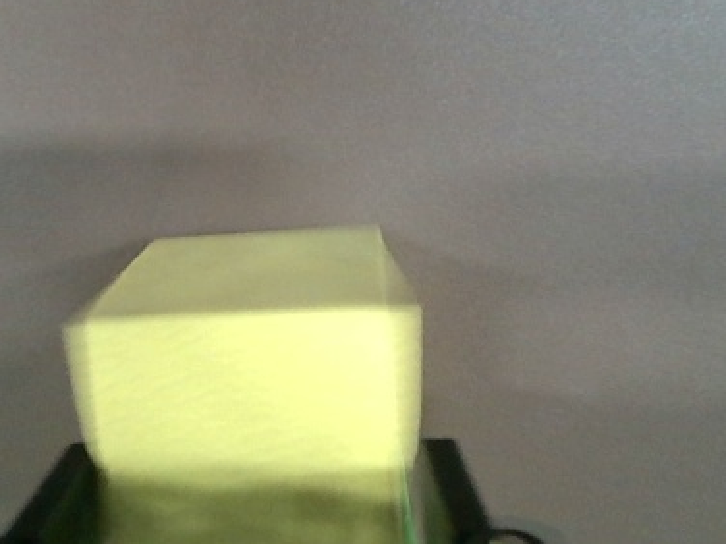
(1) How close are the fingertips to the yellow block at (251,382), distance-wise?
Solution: around 0.042 meters
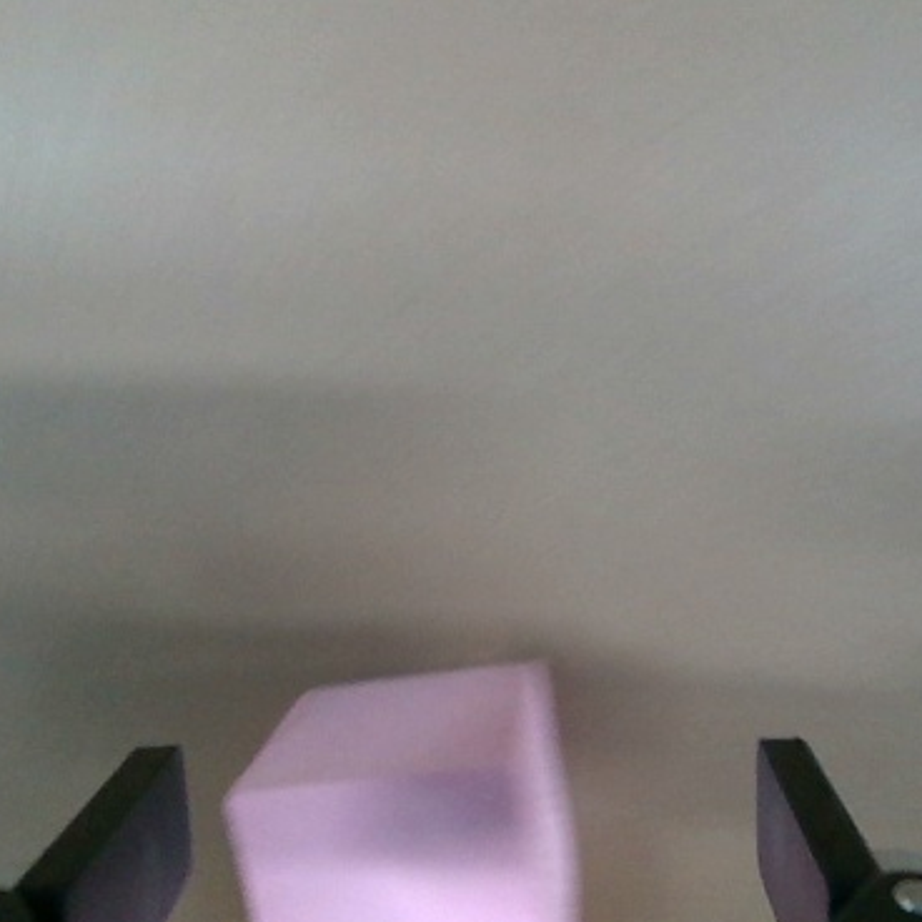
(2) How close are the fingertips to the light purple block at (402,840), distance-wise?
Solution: around 0.022 meters
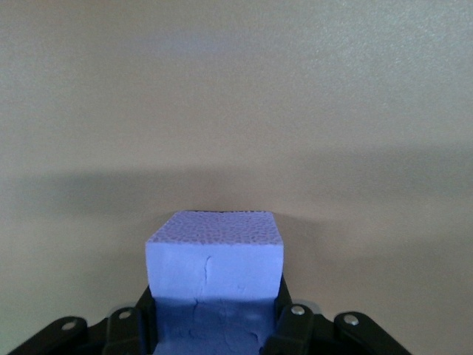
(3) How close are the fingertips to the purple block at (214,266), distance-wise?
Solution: around 0.049 meters
